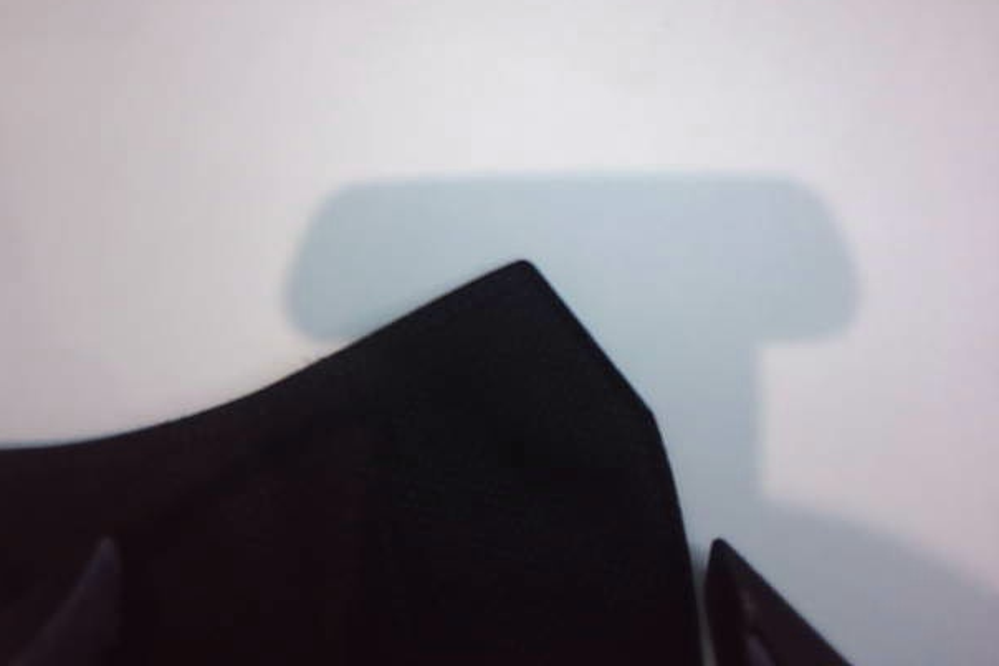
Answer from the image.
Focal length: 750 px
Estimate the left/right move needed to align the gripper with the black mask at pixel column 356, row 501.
0.008 metres to the left
